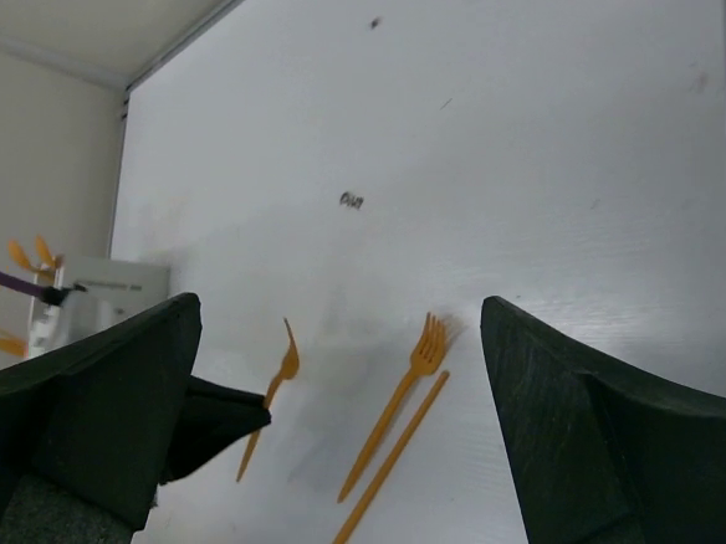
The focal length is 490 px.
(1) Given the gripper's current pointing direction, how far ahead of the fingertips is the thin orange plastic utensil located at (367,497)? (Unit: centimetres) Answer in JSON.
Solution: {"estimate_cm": 0.7}
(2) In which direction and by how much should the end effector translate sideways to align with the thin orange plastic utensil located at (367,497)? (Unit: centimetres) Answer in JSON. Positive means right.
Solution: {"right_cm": 1.3}
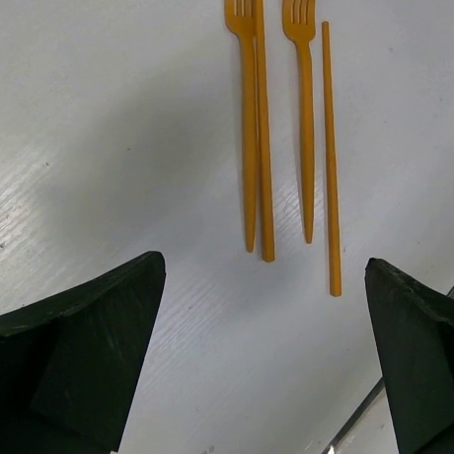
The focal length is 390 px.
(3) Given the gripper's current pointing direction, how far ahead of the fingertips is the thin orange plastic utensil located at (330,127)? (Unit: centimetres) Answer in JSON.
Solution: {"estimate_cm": 13.5}
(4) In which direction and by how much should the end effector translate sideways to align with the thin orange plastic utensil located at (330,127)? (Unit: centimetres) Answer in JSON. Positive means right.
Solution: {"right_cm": 4.0}
